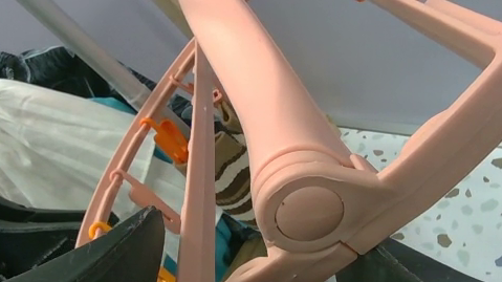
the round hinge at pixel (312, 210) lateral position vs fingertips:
right: 17 mm
